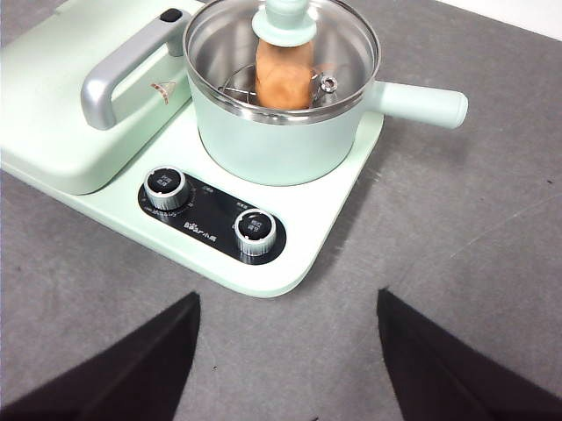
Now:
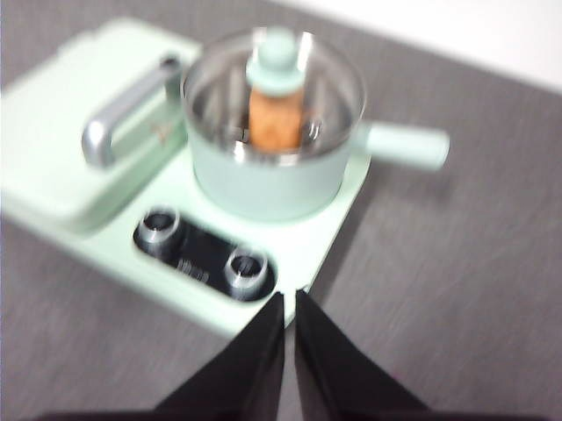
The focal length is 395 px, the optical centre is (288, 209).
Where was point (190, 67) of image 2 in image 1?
[193, 19]
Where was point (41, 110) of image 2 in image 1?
[40, 68]
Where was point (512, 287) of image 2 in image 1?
[527, 251]
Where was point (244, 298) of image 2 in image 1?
[252, 261]
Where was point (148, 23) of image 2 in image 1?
out of view
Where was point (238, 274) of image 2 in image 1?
[245, 237]
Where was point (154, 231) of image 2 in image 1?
[160, 192]
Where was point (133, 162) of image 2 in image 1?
[135, 121]
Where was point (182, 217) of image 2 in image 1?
[187, 179]
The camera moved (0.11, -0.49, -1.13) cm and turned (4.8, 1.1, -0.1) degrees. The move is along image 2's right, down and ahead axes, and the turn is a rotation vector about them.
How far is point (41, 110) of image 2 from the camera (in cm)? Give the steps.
Match in image 1: (40, 68)
Lens distortion: small
Corrected for the turn = (40, 68) rotated by (-4.8, -1.1, 0.1) degrees = (36, 102)
Shift in y = 102 - 110 = -8 px, too small to triangulate
Depth by eye ≈ 38.9 cm
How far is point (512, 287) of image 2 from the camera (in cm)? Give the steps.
Match in image 1: (527, 251)
Lens distortion: small
Corrected for the turn = (527, 251) rotated by (-4.8, -1.1, 0.1) degrees = (520, 285)
Shift in x = 520 - 512 = 8 px, too small to triangulate
Depth by eye ≈ 41.3 cm
